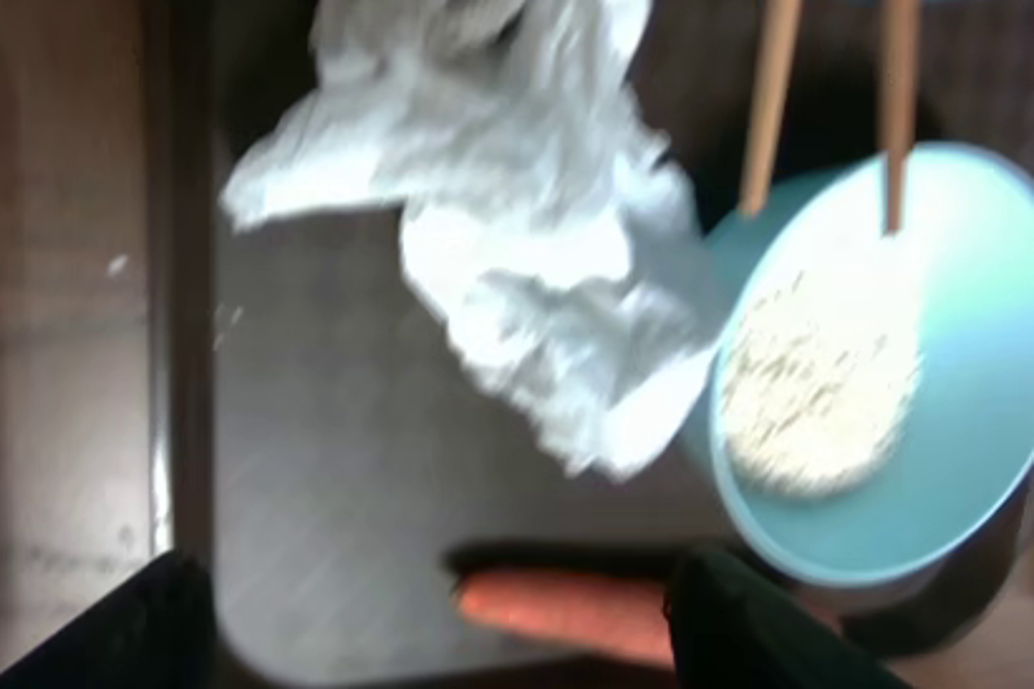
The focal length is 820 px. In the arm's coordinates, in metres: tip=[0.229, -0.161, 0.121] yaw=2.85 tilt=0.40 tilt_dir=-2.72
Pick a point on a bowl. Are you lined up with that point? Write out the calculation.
Bowl: pixel (987, 246)
Going straight down, the gripper lands at: (281, 337)
Offset right in the picture ≈ 0.195 m
Offset up in the picture ≈ 0.023 m
Picture right, in the arm's axes = (cos(yaw), sin(yaw)) = (cos(2.85), sin(2.85)) = (-0.958, 0.287)
Picture up, in the arm's axes = (-sin(yaw), cos(yaw)) = (-0.287, -0.958)
Move = offset right × picture right + offset up × picture up = 0.195 × (-0.958, 0.287) + 0.023 × (-0.287, -0.958) = (-0.193, 0.034) m
New position = tip + move = (0.229, -0.161) + (-0.193, 0.034) = (0.036, -0.127) m
Distance to move = √((-0.193)² + 0.034²) = 0.196 m
Lined up (within 0.02 m)? 0.196 ≥ 0.02, so no
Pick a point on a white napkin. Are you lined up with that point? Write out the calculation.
White napkin: pixel (465, 124)
Going straight down, the gripper lands at: (281, 337)
Offset right in the picture ≈ 0.036 m
Offset up in the picture ≈ 0.055 m
Picture right, in the arm's axes = (cos(yaw), sin(yaw)) = (cos(2.85), sin(2.85)) = (-0.958, 0.287)
Picture up, in the arm's axes = (-sin(yaw), cos(yaw)) = (-0.287, -0.958)
Move = offset right × picture right + offset up × picture up = 0.036 × (-0.958, 0.287) + 0.055 × (-0.287, -0.958) = (-0.050, -0.042) m
New position = tip + move = (0.229, -0.161) + (-0.050, -0.042) = (0.179, -0.203) m
Distance to move = √((-0.050)² + (-0.042)²) = 0.065 m
Lined up (within 0.02 m)? 0.065 ≥ 0.02, so no
